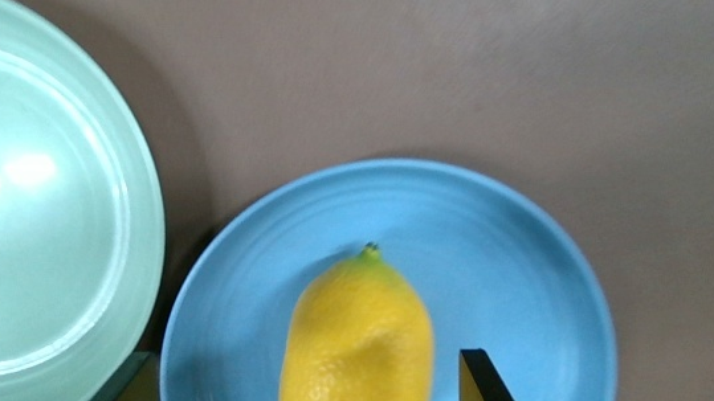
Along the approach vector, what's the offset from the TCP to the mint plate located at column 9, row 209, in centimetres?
6 centimetres.
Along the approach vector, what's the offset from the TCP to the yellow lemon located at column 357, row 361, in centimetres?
2 centimetres.
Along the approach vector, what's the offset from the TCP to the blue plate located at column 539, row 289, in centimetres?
6 centimetres.
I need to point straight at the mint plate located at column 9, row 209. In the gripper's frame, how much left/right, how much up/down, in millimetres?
130 millimetres left, 37 millimetres up.
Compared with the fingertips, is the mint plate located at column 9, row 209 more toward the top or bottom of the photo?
Top.
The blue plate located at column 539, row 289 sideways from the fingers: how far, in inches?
4 inches right.
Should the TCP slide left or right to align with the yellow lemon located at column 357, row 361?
Right.
